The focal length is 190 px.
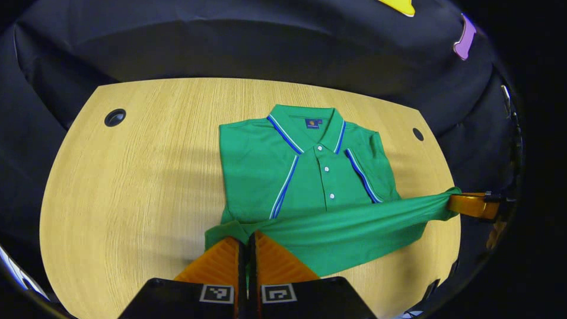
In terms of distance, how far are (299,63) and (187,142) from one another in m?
0.293

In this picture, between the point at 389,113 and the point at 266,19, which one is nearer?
the point at 266,19

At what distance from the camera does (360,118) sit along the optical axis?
404mm

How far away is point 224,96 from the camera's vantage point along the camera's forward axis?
34.8cm

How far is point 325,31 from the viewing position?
0.278 m

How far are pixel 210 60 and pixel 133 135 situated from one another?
0.753 feet

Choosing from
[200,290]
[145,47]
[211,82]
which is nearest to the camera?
[200,290]

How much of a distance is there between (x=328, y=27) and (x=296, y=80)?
16.9cm

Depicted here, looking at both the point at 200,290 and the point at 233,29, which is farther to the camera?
the point at 233,29

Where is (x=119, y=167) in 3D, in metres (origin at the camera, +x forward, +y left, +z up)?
(0.217, 0.256, -0.015)

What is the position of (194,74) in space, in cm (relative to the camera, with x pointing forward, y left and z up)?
(34.7, 18.9, 21.7)

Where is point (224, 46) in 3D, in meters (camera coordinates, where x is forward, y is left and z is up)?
(0.291, 0.102, 0.248)

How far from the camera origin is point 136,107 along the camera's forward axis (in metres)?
0.287

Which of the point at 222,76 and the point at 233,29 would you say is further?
the point at 222,76

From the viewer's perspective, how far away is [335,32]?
279mm

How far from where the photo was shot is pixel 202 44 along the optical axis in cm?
27.3

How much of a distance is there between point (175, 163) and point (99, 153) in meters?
0.166

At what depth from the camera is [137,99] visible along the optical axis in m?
0.299

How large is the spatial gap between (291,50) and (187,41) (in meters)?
0.205

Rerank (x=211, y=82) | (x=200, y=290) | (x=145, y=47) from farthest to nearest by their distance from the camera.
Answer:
1. (x=211, y=82)
2. (x=145, y=47)
3. (x=200, y=290)

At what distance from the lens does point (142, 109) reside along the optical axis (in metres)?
0.286

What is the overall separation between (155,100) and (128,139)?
0.385 feet

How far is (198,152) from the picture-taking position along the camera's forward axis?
268 mm
